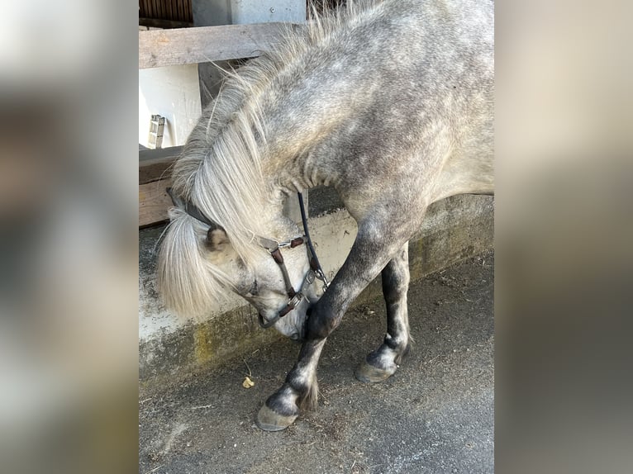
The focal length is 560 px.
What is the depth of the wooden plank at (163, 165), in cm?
261.5
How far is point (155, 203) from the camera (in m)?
2.564
